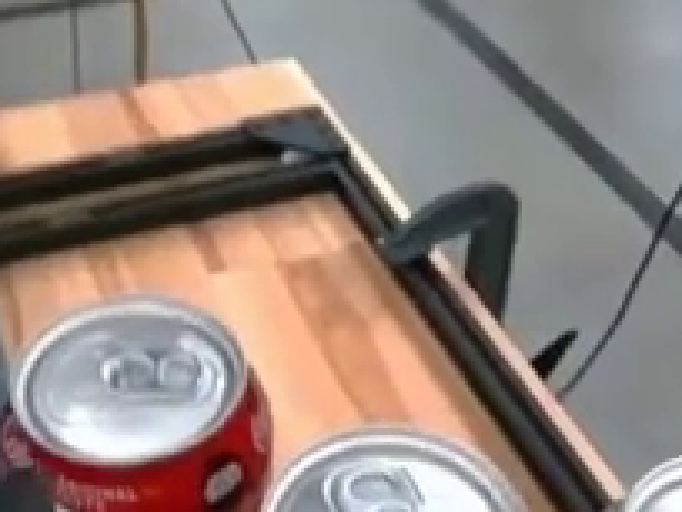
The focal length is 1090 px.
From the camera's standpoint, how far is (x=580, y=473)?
0.559 metres

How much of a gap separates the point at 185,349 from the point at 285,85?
2.053ft

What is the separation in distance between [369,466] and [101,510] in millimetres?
59

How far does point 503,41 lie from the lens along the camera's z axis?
8.753ft

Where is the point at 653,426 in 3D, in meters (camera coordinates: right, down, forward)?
(0.487, 0.268, 1.705)

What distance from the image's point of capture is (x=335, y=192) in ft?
2.470

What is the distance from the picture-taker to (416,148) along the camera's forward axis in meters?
2.276

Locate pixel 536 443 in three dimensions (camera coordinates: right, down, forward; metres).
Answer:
(0.103, 0.100, 0.576)

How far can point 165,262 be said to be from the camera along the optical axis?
0.692 meters

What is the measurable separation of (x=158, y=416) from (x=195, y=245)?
1.542 ft

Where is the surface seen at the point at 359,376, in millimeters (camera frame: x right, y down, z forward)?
(10, 69, 620)

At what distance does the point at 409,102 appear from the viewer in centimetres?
243.4

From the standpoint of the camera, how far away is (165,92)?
0.851 m

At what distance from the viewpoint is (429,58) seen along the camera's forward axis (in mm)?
2592

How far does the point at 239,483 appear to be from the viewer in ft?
0.803
